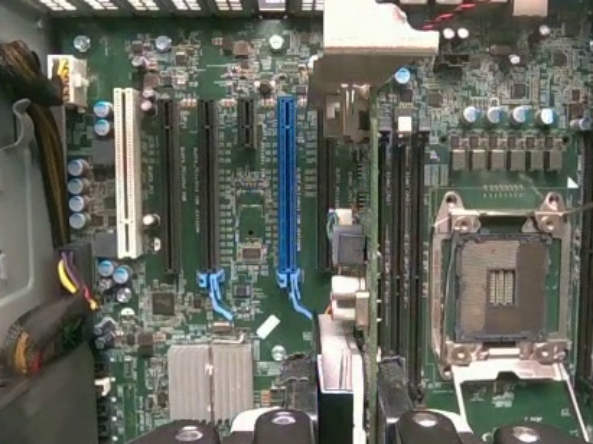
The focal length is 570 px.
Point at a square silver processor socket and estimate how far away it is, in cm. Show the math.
Location: (499, 283)
Endpoints: (498, 368), (501, 211)
Span in the image = sqrt((501 - 498)^2 + (368 - 211)^2) = 157 px
Real span: about 8.4 cm
Depth = focal length * real span / span in the image = 570 * 8.4 / 157 = 30.5 cm
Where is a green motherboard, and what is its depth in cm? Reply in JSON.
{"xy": [241, 221], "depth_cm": 30.1}
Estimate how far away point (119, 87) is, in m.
0.29
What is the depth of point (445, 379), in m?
0.31
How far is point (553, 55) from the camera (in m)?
0.30
